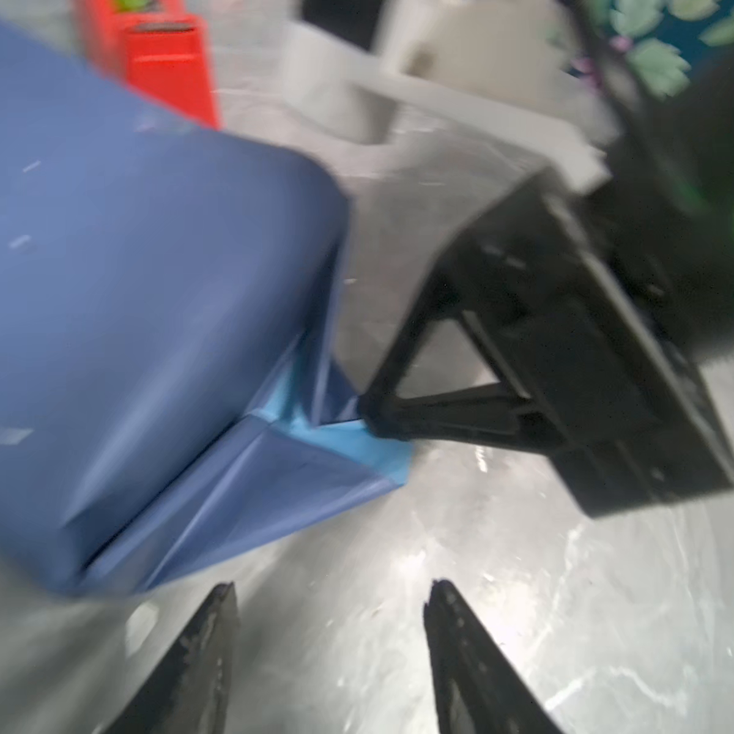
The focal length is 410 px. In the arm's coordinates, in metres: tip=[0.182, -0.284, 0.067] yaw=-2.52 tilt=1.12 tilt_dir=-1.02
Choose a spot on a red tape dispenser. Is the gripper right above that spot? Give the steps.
Red tape dispenser: pixel (159, 57)
Going straight down, the gripper lands at: (305, 638)
Error right in the image ~ -0.096 m
Error up in the image ~ 0.247 m
Image right, in the arm's axes = (cos(yaw), sin(yaw)) = (cos(-2.52), sin(-2.52)) = (-0.813, -0.582)
Image up, in the arm's axes = (-sin(yaw), cos(yaw)) = (0.582, -0.813)
Move = error right * image right + error up * image up = -0.096 * (-0.813, -0.582) + 0.247 * (0.582, -0.813) = (0.222, -0.145) m
New position = tip + move = (0.182, -0.284) + (0.222, -0.145) = (0.404, -0.429) m
Length of the move = sqrt(0.222**2 + (-0.145)**2) = 0.265 m
Lined up (within 0.02 m)? 0.265 >= 0.02, so no
